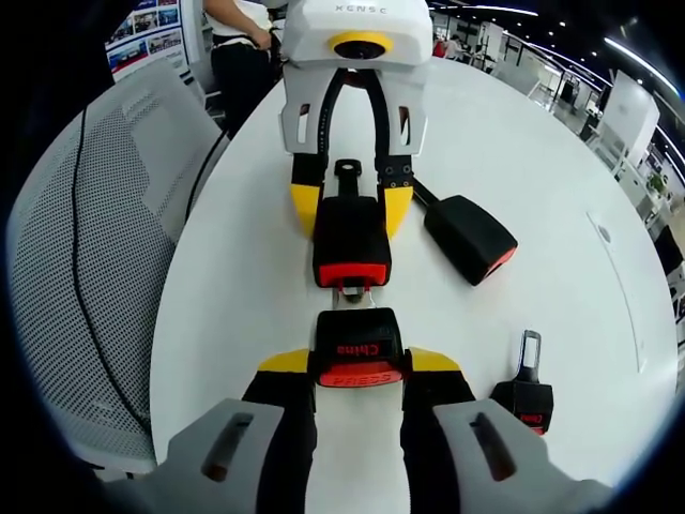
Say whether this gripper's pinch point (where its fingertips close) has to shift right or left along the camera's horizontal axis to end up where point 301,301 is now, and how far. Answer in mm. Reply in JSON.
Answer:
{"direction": "left", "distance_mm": 39}

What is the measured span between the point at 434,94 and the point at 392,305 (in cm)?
53.3

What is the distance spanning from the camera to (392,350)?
4.50 inches

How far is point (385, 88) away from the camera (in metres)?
0.119

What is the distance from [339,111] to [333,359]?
1.223 feet

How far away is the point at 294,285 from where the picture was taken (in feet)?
0.536

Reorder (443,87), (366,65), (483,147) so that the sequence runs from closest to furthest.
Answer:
(366,65)
(483,147)
(443,87)

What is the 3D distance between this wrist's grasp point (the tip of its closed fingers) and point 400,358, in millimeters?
26

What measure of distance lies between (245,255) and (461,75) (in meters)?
1.056

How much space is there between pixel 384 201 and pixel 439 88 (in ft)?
1.874

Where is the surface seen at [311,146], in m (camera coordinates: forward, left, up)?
(0.138, 0.026, 0.073)

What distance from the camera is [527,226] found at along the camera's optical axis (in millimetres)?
204

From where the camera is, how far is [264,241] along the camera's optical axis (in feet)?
0.607

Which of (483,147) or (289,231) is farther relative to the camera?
(483,147)

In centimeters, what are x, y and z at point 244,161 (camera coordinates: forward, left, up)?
(25.3, 13.7, 12.1)

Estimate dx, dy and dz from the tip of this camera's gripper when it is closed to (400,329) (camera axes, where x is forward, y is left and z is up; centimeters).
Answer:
(2.1, -3.0, 1.1)

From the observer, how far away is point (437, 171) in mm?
243

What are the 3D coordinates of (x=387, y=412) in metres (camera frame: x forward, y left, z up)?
(0.115, -0.023, -0.098)

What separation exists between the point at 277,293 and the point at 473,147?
33.6cm

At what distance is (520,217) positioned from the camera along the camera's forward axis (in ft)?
0.689

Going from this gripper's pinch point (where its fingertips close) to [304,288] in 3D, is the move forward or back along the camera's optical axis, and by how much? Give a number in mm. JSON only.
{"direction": "forward", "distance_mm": 37}

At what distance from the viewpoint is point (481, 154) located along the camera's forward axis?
276 millimetres

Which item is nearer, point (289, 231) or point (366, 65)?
point (366, 65)

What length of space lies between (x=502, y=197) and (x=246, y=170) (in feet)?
1.026

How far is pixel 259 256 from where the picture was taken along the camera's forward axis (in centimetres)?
17.7

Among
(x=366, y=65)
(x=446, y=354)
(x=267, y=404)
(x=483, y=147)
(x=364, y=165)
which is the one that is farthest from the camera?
(x=483, y=147)
